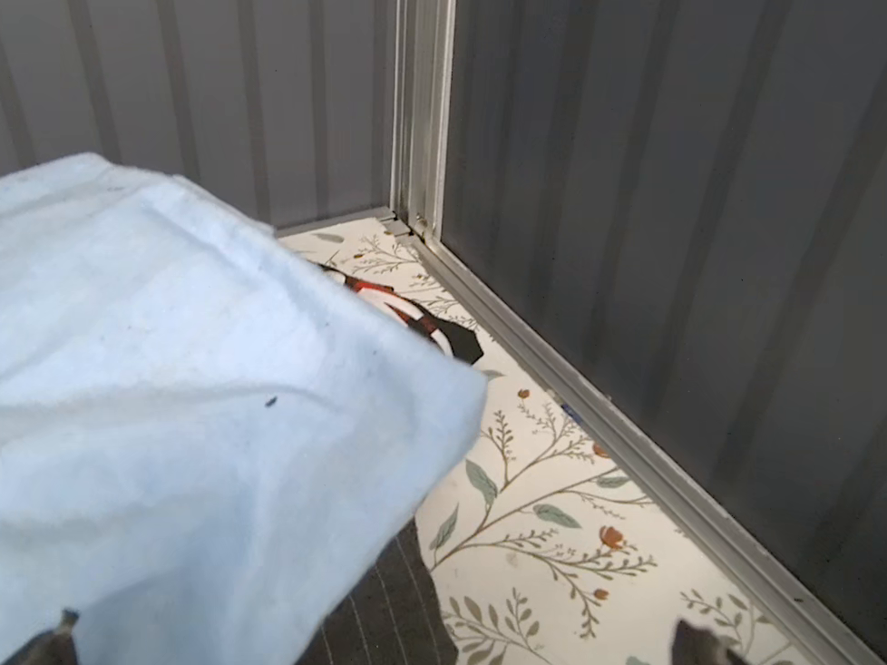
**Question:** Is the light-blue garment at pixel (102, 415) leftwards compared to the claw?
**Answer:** yes

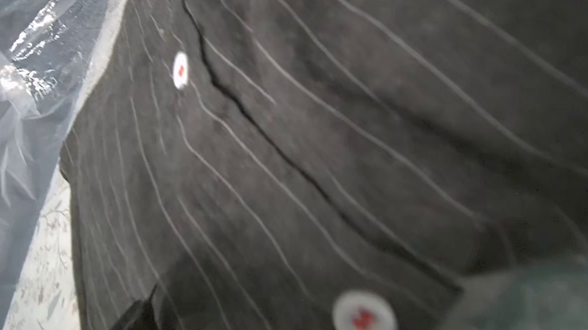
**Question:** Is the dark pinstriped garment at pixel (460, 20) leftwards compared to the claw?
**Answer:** no

